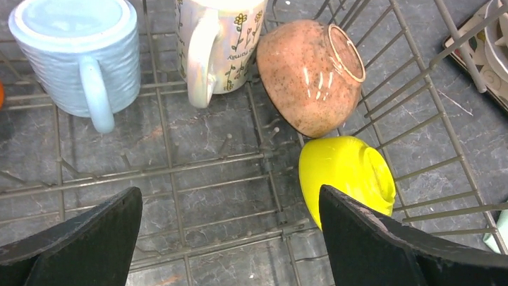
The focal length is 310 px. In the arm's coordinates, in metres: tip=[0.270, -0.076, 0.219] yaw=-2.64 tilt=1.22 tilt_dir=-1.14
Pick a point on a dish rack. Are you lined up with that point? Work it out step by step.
Dish rack: at (231, 267)
Where the gripper would land if lowered straight down: (195, 232)
Gap right in the picture: about 0.042 m
Gap up in the picture: about -0.038 m
Picture right, in the arm's axes = (cos(yaw), sin(yaw)) = (cos(-2.64), sin(-2.64)) = (-0.877, -0.481)
Picture up, in the arm's axes = (-sin(yaw), cos(yaw)) = (0.481, -0.877)
Move = gap right * picture right + gap up * picture up = 0.042 * (-0.877, -0.481) + (-0.038) * (0.481, -0.877) = (-0.055, 0.013) m
Goal = tip + move = (0.270, -0.076) + (-0.055, 0.013) = (0.215, -0.063) m
Length of the move = sqrt((-0.055)^2 + 0.013^2) = 0.057 m
Lined up (within 0.02 m)? 0.057 >= 0.02, so no
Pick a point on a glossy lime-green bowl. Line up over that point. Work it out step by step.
Glossy lime-green bowl: at (341, 164)
Where the gripper would land if lowered straight down: (195, 232)
Gap right in the picture: about 0.119 m
Gap up in the picture: about 0.049 m
Picture right, in the arm's axes = (cos(yaw), sin(yaw)) = (cos(-2.64), sin(-2.64)) = (-0.877, -0.481)
Picture up, in the arm's axes = (-sin(yaw), cos(yaw)) = (0.481, -0.877)
Move = gap right * picture right + gap up * picture up = 0.119 * (-0.877, -0.481) + 0.049 * (0.481, -0.877) = (-0.081, -0.100) m
Goal = tip + move = (0.270, -0.076) + (-0.081, -0.100) = (0.189, -0.176) m
Length of the move = sqrt((-0.081)^2 + (-0.100)^2) = 0.129 m
Lined up before the move (within 0.02 m)? 0.129 >= 0.02, so no
